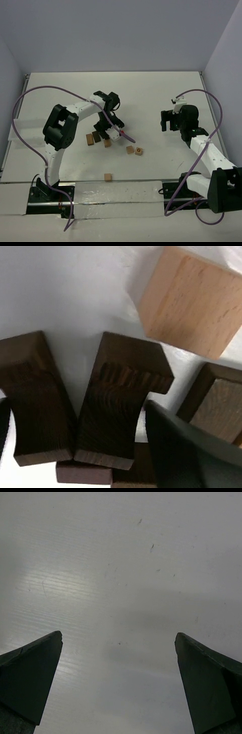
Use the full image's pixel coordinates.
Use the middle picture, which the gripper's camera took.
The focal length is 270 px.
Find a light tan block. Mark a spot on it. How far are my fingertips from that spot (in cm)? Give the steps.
Where the fingertips would meet: pixel (76, 404), depth ≈ 14.9 cm
Light tan block: pixel (198, 299), depth ≈ 8.8 cm
Forward = object depth - fingertip depth = 8.8 - 14.9 = -6.1 cm
Right of the fingertips ≈ 4.3 cm
Down from the fingertips ≈ -4.2 cm
Straight-line distance = √(forward² + right² + down²) = √((-6.1)² + 4.3² + (-4.2)²) = 8.6 cm
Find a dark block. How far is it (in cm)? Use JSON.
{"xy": [225, 402], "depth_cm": 13.0}
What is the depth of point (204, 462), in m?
0.074
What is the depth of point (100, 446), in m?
0.122
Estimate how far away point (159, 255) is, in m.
0.108
